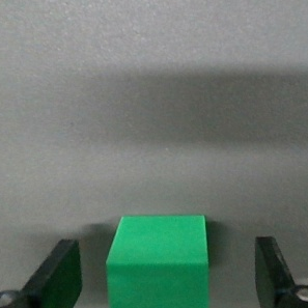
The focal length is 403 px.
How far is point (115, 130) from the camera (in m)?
0.154
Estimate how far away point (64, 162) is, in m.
0.157
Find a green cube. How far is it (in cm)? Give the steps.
Location: (159, 280)
Opposite edges: (107, 282), (209, 280)
Size in pixels = sqrt((209 - 107)**2 + (282 - 280)**2) = 102 px
True size ~ 3.4 cm
Distance from the camera = focal length * true size / size in pixels = 403 * 3.4 / 102 = 13.4 cm
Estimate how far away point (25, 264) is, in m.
0.166
